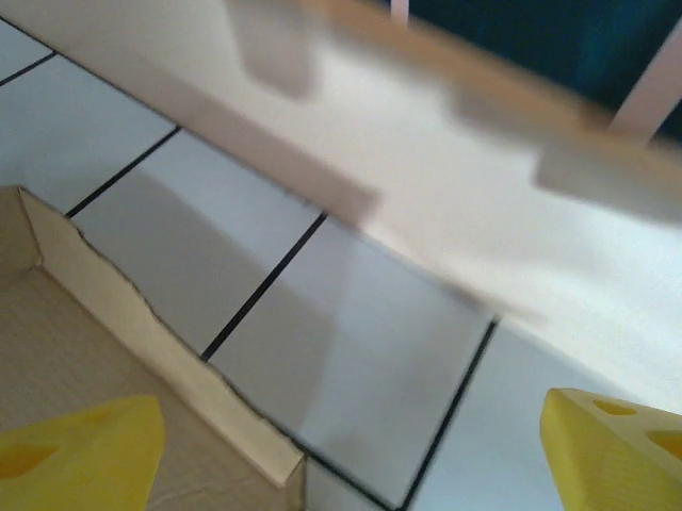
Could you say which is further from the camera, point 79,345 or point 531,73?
point 79,345

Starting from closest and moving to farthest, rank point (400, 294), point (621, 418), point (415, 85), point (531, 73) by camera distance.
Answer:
1. point (621, 418)
2. point (531, 73)
3. point (415, 85)
4. point (400, 294)

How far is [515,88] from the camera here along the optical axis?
4.71 inches

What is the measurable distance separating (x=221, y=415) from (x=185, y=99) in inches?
6.16

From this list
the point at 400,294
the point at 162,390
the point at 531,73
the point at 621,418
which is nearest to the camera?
the point at 621,418

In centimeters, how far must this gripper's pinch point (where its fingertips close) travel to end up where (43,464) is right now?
5.6

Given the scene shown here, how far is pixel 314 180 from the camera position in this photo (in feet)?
0.674

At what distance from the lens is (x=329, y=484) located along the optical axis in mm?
160

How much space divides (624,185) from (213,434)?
16.7 cm

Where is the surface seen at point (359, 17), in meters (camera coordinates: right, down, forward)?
(0.006, -0.076, 0.130)

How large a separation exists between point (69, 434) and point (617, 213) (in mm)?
151

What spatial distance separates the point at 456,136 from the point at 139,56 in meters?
0.170

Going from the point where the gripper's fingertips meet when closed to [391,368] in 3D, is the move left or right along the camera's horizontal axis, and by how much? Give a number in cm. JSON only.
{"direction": "right", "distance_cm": 2.0}

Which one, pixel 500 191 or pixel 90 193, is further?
pixel 90 193

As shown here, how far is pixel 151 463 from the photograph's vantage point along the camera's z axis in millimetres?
90

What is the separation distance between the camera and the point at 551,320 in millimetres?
183

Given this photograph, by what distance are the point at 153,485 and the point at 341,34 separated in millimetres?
173

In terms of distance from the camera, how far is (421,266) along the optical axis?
0.208m

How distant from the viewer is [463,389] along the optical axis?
0.184 meters

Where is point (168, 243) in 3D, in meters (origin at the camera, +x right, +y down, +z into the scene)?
(-0.083, -0.008, 0.203)

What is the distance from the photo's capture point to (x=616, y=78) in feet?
0.341

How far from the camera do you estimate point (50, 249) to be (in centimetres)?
18.3

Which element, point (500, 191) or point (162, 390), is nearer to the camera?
point (500, 191)

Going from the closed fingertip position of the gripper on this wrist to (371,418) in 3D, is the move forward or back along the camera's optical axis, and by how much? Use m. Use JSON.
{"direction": "forward", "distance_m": 0.081}

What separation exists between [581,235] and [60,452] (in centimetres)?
15.4

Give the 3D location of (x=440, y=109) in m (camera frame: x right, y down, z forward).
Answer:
(0.033, -0.050, 0.138)

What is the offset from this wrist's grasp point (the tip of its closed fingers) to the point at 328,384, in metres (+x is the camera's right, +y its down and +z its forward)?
(-0.007, 0.019, 0.086)
